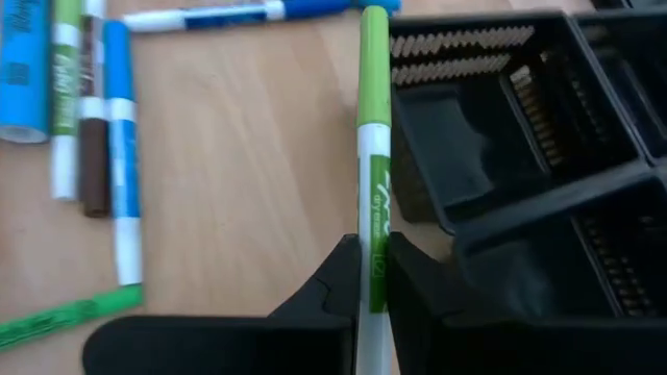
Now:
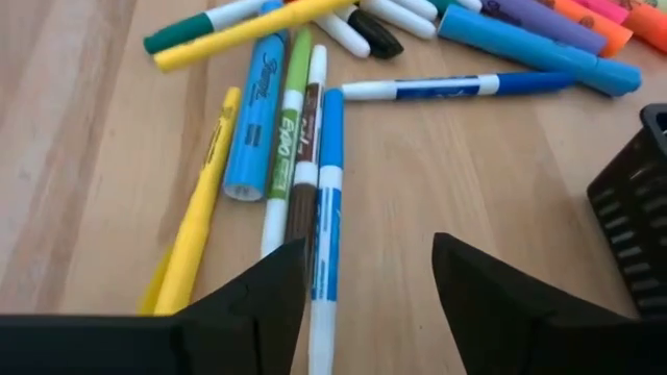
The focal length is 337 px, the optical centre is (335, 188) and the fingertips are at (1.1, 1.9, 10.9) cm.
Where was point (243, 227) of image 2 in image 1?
[30, 168]
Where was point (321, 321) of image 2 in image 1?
[126, 234]
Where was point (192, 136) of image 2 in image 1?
out of view
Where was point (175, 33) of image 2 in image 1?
out of view
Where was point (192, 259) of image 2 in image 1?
out of view
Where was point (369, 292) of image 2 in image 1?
[176, 205]
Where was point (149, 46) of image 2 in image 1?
out of view
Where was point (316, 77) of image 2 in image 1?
[90, 9]
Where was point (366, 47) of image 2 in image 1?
out of view
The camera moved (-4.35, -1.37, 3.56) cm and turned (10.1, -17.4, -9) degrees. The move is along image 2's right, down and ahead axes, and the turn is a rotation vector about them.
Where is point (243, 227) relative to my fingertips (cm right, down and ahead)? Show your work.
In image 1: (30, 168)
Lens distortion: small
Without the rotation = (30, 168) rotated by (-10.1, 17.4, 9) degrees = (181, 194)
Disparity in x = 181 - 243 = -62 px
Pixels from centre = 181 - 335 = -154 px
Depth = (focal length * move right - pixels from centre * move ahead) / disparity = (337 * (-4.35) - (-154) * 3.56) / (-62) = (-1465.95 - (-548.24)) / (-62) = -917.71 / (-62) = 14.8 cm
Right of the camera = (x - centre x) * depth / focal length = (243 - 335) * 14.8 / 337 = -4.0 cm
Down from the camera = (y - centre y) * depth / focal length = (227 - 188) * 14.8 / 337 = 1.7 cm
Offset = (right, down, depth) - fingertips = (-4.0, 1.7, 14.8) - (1.1, 1.9, 10.9) = (-5.1, -0.2, 3.9) cm
Would closing now pinch that exact spot? no
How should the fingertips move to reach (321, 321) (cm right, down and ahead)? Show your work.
In image 1: (126, 234)
Lens distortion: small
Without the rotation = (126, 234) rotated by (-10.1, 17.4, 9) degrees = (236, 264)
Disparity in x = 236 - 321 = -85 px
Pixels from centre = 236 - 335 = -99 px
Depth = (focal length * move right - pixels from centre * move ahead) / disparity = (337 * (-4.35) - (-99) * 3.56) / (-85) = (-1465.95 - (-352.44)) / (-85) = -1113.51 / (-85) = 13.1 cm
Right of the camera = (x - centre x) * depth / focal length = (321 - 335) * 13.1 / 337 = -0.5 cm
Down from the camera = (y - centre y) * depth / focal length = (321 - 188) * 13.1 / 337 = 5.2 cm
Offset = (right, down, depth) - fingertips = (-0.5, 5.2, 13.1) - (1.1, 1.9, 10.9) = (-1.6, 3.3, 2.2) cm
Would closing now pinch that exact spot? no
